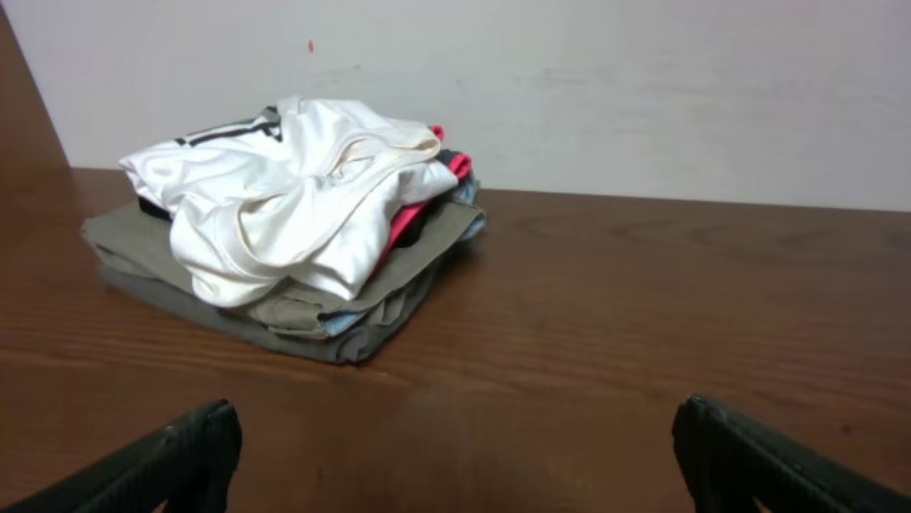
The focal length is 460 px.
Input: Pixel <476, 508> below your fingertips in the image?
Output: yes
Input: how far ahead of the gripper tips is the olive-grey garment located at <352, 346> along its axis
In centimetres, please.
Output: about 18.3 cm
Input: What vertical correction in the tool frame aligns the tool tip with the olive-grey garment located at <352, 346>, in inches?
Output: 4.7 in down
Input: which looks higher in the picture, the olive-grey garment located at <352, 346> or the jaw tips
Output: the olive-grey garment located at <352, 346>
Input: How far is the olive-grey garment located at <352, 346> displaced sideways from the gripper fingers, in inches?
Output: 2.8 in left
